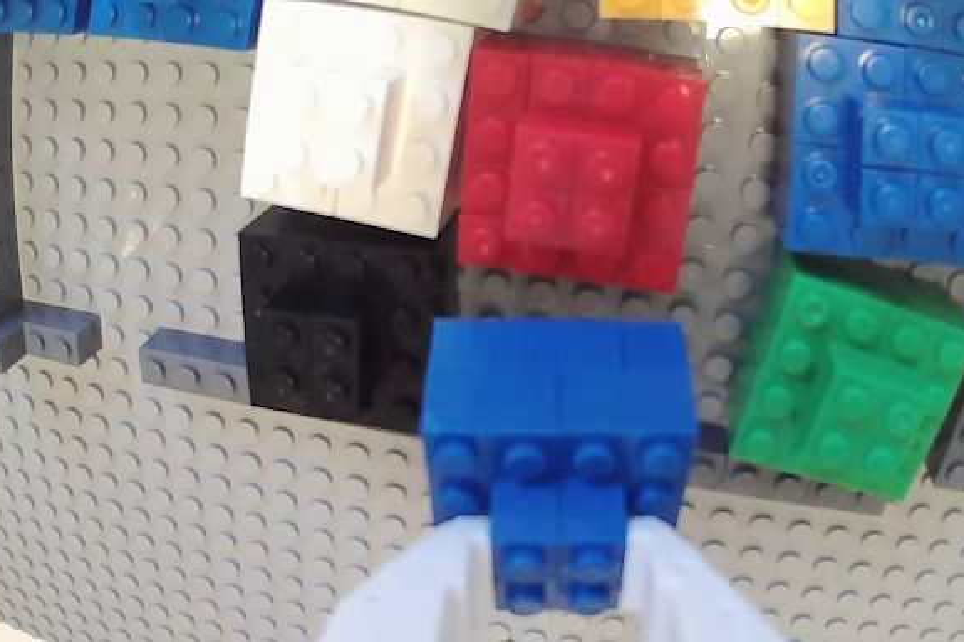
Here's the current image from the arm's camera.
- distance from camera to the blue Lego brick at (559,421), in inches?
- 4.5in
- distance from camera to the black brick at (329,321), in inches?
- 5.2in
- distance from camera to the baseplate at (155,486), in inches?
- 7.7in
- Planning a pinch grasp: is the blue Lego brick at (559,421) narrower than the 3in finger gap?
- yes
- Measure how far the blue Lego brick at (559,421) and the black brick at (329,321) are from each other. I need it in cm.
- 4.1cm
